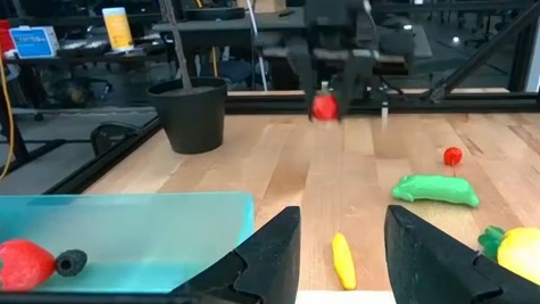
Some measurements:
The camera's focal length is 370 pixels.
the red strawberry seen at (x=18, y=266) left or right of hand:
left
the red strawberry seen at (x=18, y=266) range from camera (cm):
29
